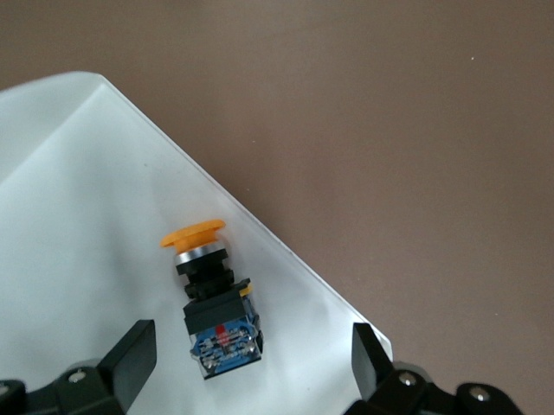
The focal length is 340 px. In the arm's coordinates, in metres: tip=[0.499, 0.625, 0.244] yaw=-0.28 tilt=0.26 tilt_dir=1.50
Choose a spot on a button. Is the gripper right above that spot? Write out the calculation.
Button: at (209, 298)
Where the gripper would land: (265, 314)
Offset right in the image ≈ -0.028 m
Offset up in the image ≈ 0.014 m
Image right, in the arm's axes = (cos(yaw), sin(yaw)) = (cos(-0.28), sin(-0.28)) = (0.961, -0.276)
Image up, in the arm's axes = (-sin(yaw), cos(yaw)) = (0.276, 0.961)
Move = offset right × image right + offset up × image up = -0.028 × (0.961, -0.276) + 0.014 × (0.276, 0.961) = (-0.023, 0.021) m
Target = tip + move = (0.499, 0.625) + (-0.023, 0.021) = (0.476, 0.646) m
Length of the move = √((-0.023)² + 0.021²) = 0.031 m
Lined up (within 0.02 m)? 0.031 ≥ 0.02, so no
